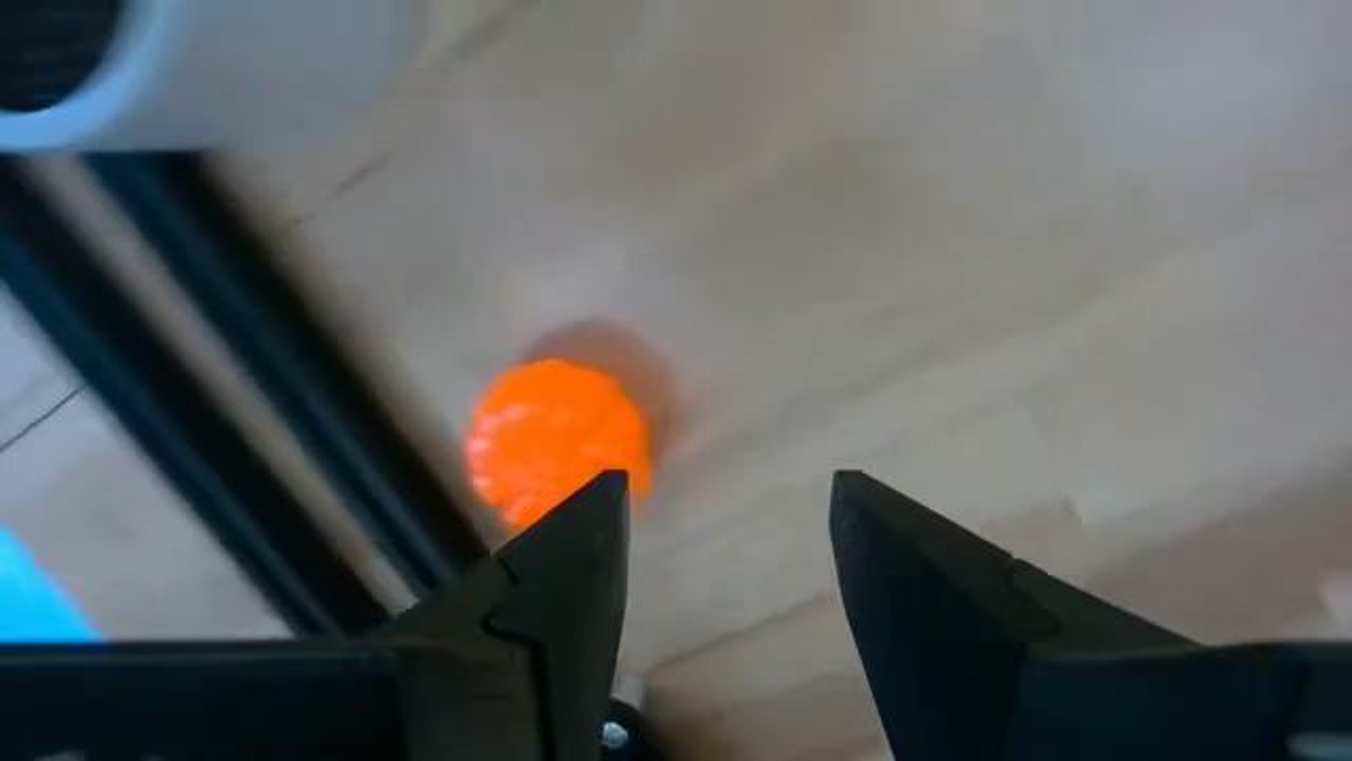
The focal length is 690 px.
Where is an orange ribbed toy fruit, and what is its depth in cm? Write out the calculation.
Pixel: (560, 425)
Edge pixels: (468, 462), (641, 414)
Size in the image = √((641 - 468)² + (462 - 414)²) = 180 px
Physical size ≈ 4.7 cm
Depth = focal length · physical size / size in the image = 690 · 4.7 / 180 = 18.0 cm
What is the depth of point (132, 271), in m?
0.21
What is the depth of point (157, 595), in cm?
26.2
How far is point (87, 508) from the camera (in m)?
0.25
